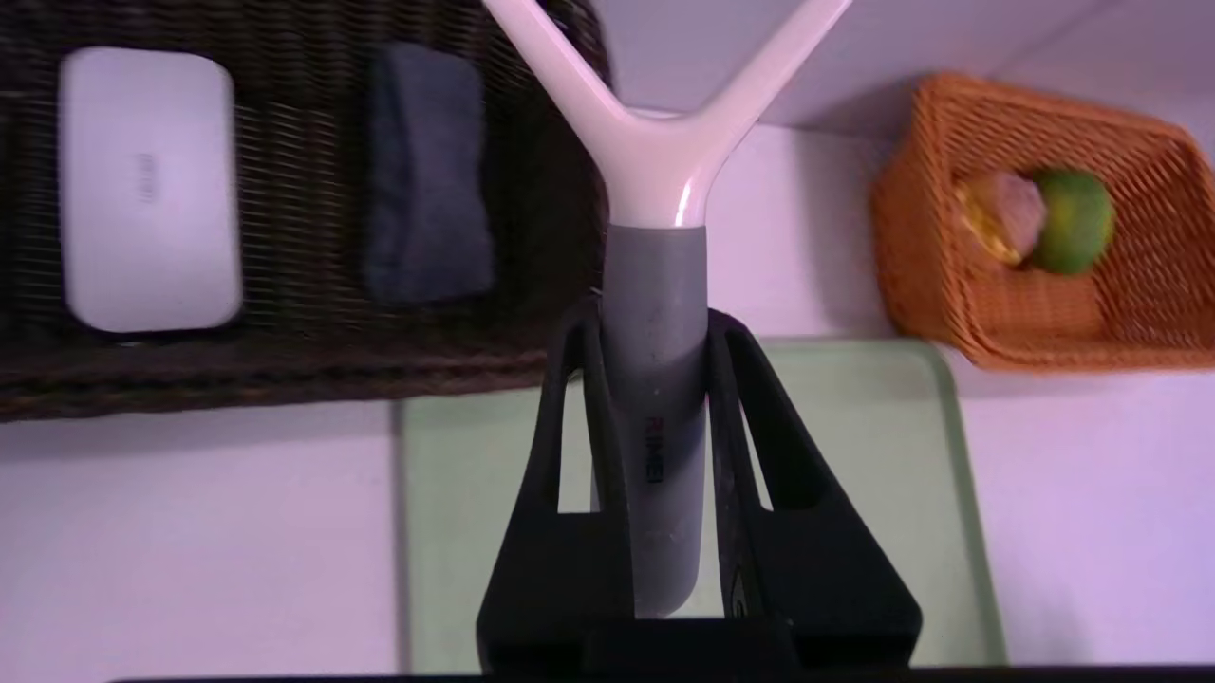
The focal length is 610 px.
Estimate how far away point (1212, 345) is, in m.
0.45
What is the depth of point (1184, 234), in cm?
47.6
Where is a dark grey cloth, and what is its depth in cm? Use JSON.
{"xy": [428, 259], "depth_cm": 28.6}
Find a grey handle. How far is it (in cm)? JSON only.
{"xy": [656, 259], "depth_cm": 10.8}
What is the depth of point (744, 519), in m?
0.08
